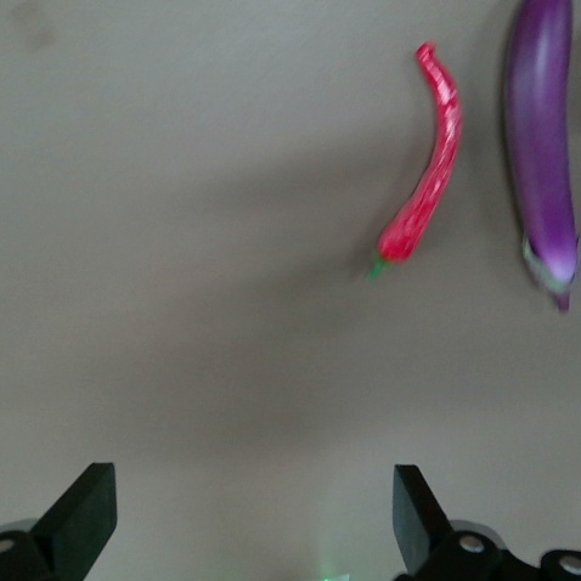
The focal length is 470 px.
Q1. To nest the red chili pepper at pixel <399, 240> onto the purple eggplant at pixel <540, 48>, which horizontal direction must the red chili pepper at pixel <399, 240> move as the camera sees it: right or left?
A1. right

Q2. If you stood behind the lens, would the purple eggplant be on your right compared to the red chili pepper at pixel <399, 240>?
A2. yes

